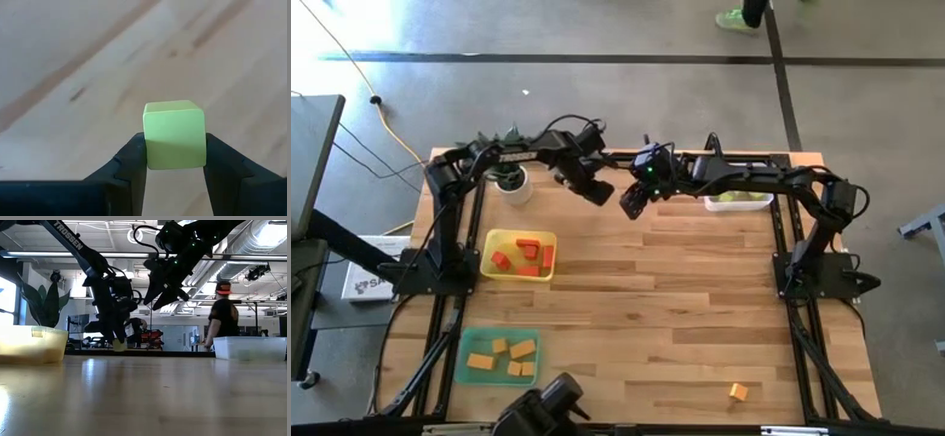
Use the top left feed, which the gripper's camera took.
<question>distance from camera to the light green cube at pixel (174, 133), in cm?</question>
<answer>8.9</answer>
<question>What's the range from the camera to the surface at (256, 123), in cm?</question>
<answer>17.7</answer>
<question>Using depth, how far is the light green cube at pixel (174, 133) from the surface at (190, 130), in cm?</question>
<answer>0.7</answer>
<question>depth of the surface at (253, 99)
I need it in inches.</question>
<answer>6.7</answer>
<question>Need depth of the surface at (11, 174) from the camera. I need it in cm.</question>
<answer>12.5</answer>
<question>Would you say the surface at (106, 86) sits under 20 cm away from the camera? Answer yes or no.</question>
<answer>Yes</answer>
